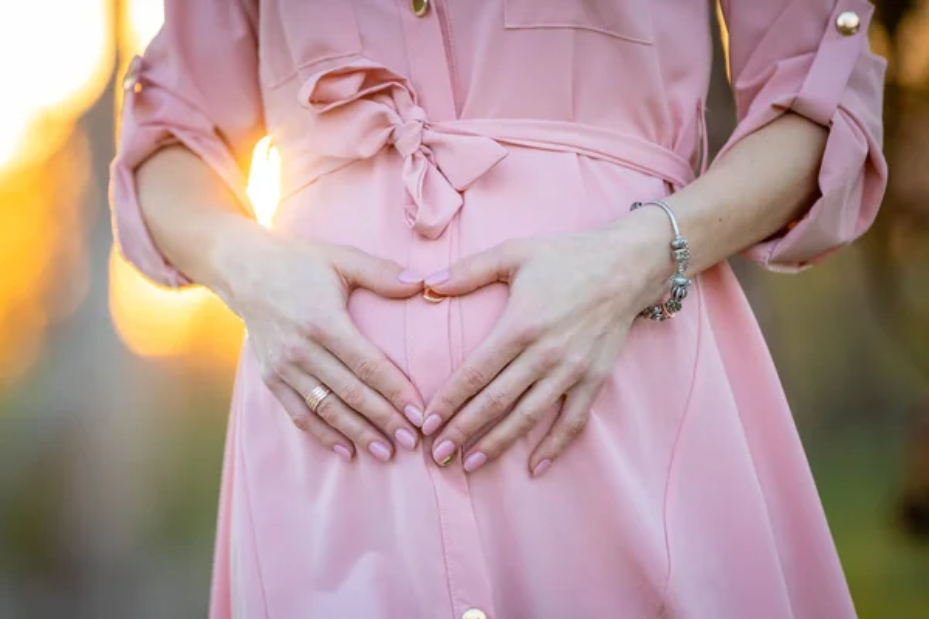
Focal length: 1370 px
how big is the silver bracelet at 678,273 lengthwise 0.064 m
What's the depth to the sleeve cuff at 140,144? 0.898 m
What's the distance from my viewpoint to the silver bracelet at 678,273? 0.783 m
